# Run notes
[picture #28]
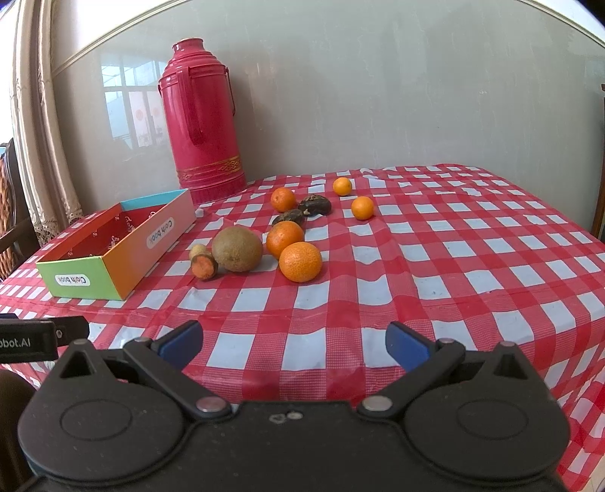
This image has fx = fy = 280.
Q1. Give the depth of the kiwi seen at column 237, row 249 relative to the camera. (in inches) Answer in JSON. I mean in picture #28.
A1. {"result_in": 10.7}

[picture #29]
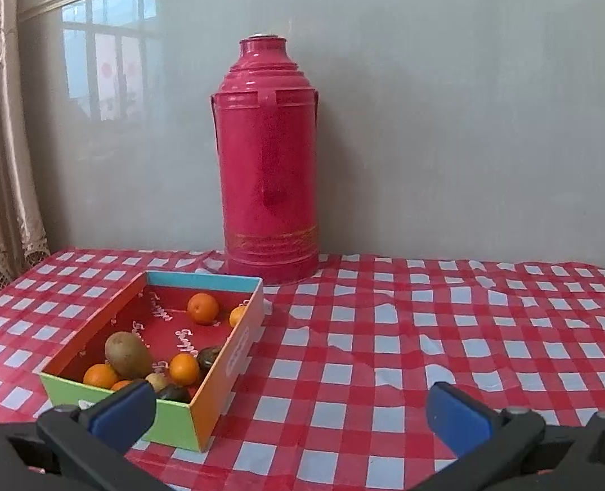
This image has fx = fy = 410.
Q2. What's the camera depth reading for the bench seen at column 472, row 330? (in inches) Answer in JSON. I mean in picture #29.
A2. {"result_in": 19.2}

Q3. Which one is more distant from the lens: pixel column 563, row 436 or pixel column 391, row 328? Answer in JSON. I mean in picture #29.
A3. {"result": "pixel column 391, row 328"}

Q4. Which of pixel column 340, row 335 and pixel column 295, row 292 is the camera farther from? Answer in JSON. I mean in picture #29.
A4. {"result": "pixel column 295, row 292"}

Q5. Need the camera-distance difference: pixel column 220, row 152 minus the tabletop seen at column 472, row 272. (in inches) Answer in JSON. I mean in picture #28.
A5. {"result_in": 11.6}

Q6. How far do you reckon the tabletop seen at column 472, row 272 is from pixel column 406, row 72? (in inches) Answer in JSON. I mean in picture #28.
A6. {"result_in": 20.8}

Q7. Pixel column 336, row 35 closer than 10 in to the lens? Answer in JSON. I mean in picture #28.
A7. {"result": false}

